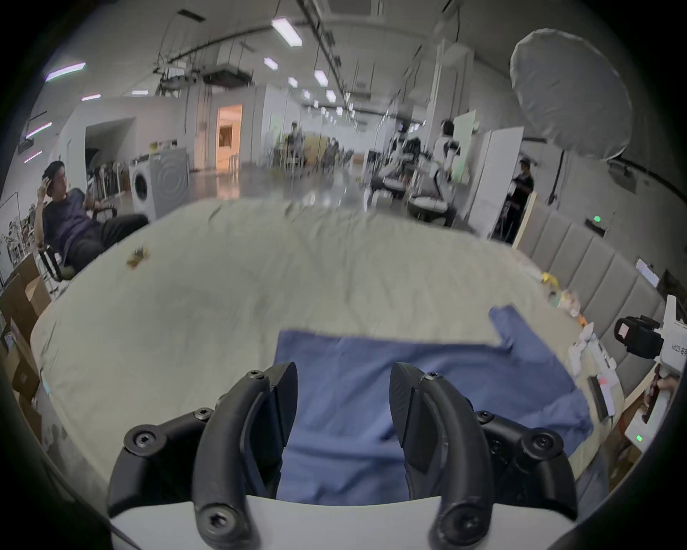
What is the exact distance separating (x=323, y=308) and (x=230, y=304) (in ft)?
0.606

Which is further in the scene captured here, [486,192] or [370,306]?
[486,192]

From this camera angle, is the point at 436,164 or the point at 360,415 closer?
the point at 360,415

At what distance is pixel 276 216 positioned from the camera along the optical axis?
78.0 centimetres

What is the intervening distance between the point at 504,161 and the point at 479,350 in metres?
3.071

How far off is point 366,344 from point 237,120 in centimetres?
752.8

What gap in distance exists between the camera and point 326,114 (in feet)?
17.098

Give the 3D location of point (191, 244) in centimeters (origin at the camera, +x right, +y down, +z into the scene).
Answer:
(-47.6, -9.8, 51.7)

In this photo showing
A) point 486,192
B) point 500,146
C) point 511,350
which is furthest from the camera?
point 486,192

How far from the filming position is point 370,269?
0.533 meters

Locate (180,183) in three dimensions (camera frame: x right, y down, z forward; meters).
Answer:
(-1.922, -1.098, 1.734)

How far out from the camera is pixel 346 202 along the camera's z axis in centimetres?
317.8

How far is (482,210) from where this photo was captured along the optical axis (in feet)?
8.598

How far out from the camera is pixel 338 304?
40.5 centimetres

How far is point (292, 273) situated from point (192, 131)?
24.560ft

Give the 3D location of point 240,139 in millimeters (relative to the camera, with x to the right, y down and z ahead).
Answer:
(-3305, -4364, 5011)

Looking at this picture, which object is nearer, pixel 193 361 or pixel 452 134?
pixel 193 361

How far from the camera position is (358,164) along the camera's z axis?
232.57 inches

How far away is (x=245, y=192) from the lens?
326.0cm

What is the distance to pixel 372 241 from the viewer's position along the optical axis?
0.690 metres

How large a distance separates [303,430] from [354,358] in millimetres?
134

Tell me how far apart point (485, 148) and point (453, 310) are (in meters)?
3.693

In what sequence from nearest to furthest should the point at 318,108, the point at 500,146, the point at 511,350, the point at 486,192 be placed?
1. the point at 511,350
2. the point at 500,146
3. the point at 486,192
4. the point at 318,108
